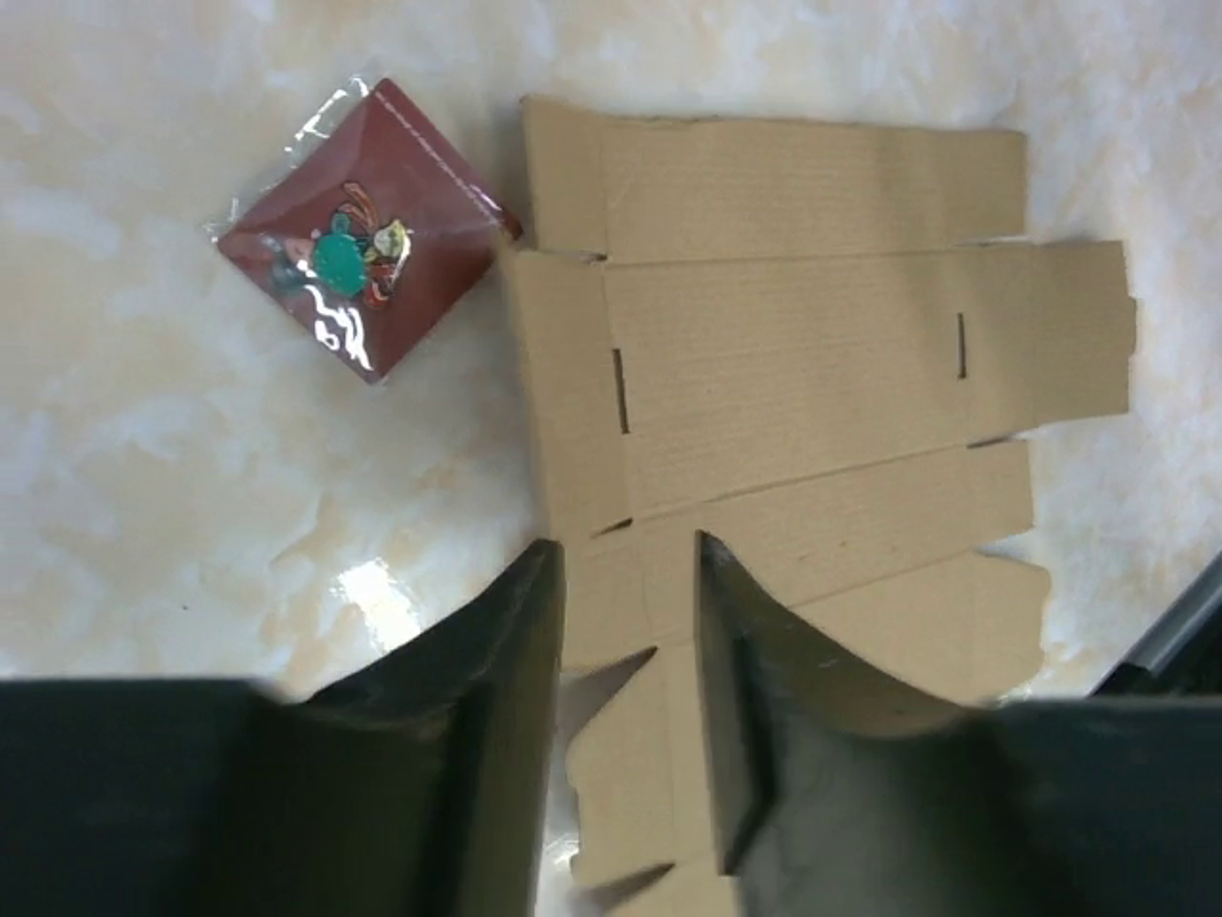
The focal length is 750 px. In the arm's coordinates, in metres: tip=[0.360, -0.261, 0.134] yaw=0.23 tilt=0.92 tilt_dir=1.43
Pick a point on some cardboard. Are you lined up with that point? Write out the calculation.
Cardboard: at (791, 329)
Spot straight below the gripper: (485, 504)
Error right in the image ≈ 0.125 m
Error up in the image ≈ 0.064 m
Image right, in the arm's axes = (cos(yaw), sin(yaw)) = (cos(0.23), sin(0.23)) = (0.974, 0.228)
Image up, in the arm's axes = (-sin(yaw), cos(yaw)) = (-0.228, 0.974)
Move = error right * image right + error up * image up = 0.125 * (0.974, 0.228) + 0.064 * (-0.228, 0.974) = (0.107, 0.091) m
New position = tip + move = (0.360, -0.261) + (0.107, 0.091) = (0.467, -0.170) m
Distance to move = sqrt(0.107^2 + 0.091^2) = 0.140 m
Lined up (within 0.02 m)? 0.140 >= 0.02, so no
